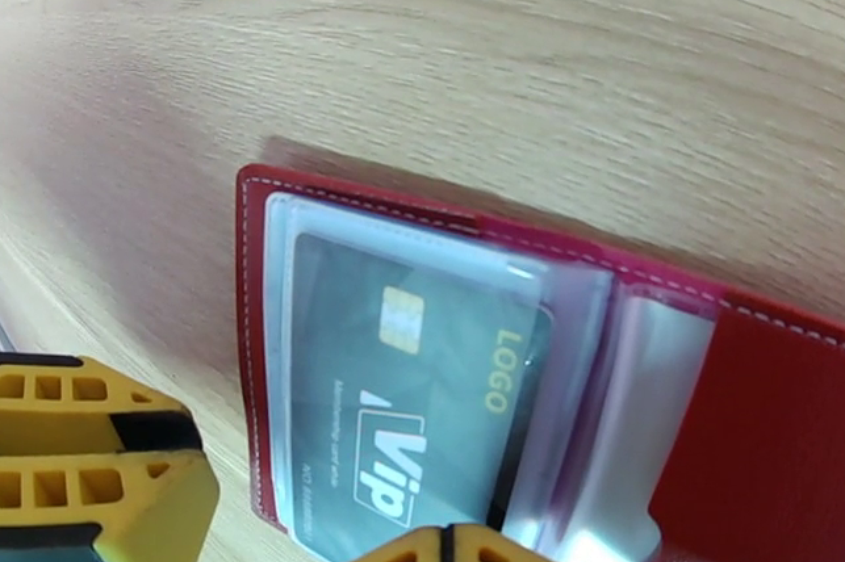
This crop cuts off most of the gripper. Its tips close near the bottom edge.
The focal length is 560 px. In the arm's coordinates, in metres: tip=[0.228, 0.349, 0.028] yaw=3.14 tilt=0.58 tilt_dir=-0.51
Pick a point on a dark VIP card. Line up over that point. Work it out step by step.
Dark VIP card: at (417, 363)
Going straight down, the gripper lands at: (486, 514)
Error right in the image ≈ -0.014 m
Error up in the image ≈ 0.030 m
Image right, in the arm's axes = (cos(yaw), sin(yaw)) = (cos(3.14), sin(3.14)) = (-1.000, 0.002)
Image up, in the arm's axes = (-sin(yaw), cos(yaw)) = (-0.002, -1.000)
Move = error right × image right + error up × image up = -0.014 × (-1.000, 0.002) + 0.030 × (-0.002, -1.000) = (0.014, -0.030) m
Goal = tip + move = (0.228, 0.349) + (0.014, -0.030) = (0.242, 0.319) m
Distance to move = √(0.014² + (-0.030)²) = 0.033 m
Lined up before moving (within 0.02 m)? 0.033 ≥ 0.02, so no
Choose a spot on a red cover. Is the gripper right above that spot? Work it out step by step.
Red cover: at (800, 498)
Going straight down, the gripper lands at: (486, 514)
Error right in the image ≈ 0.058 m
Error up in the image ≈ 0.015 m
Image right, in the arm's axes = (cos(yaw), sin(yaw)) = (cos(3.14), sin(3.14)) = (-1.000, 0.002)
Image up, in the arm's axes = (-sin(yaw), cos(yaw)) = (-0.002, -1.000)
Move = error right × image right + error up × image up = 0.058 × (-1.000, 0.002) + 0.015 × (-0.002, -1.000) = (-0.058, -0.015) m
Goal = tip + move = (0.228, 0.349) + (-0.058, -0.015) = (0.170, 0.334) m
Distance to move = √((-0.058)² + (-0.015)²) = 0.060 m
Lined up (within 0.02 m)? 0.060 ≥ 0.02, so no
